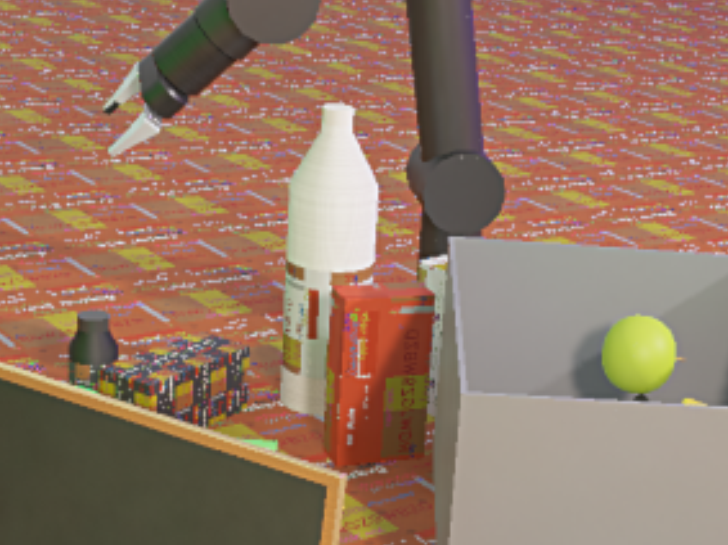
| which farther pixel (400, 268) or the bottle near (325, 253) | pixel (400, 268) |
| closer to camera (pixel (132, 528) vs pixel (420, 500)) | pixel (132, 528) |
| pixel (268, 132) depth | 293 cm |
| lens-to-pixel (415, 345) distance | 166 cm |
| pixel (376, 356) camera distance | 165 cm |
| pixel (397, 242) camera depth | 238 cm |
